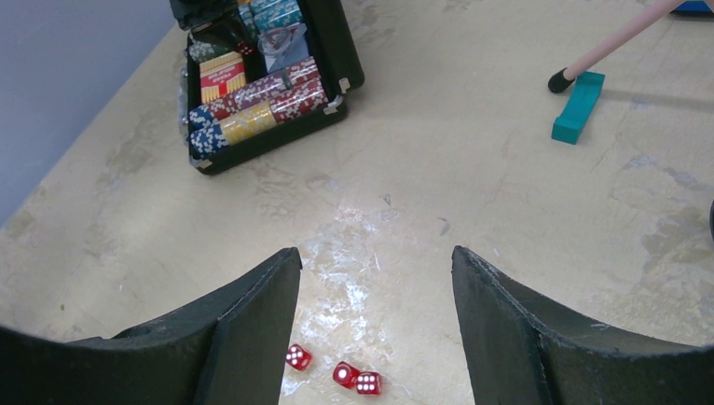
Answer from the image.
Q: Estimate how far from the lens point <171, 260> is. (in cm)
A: 48.8 cm
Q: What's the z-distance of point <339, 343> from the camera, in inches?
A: 14.7 in
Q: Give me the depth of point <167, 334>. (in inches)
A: 2.8 in
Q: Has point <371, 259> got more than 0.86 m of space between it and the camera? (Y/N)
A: N
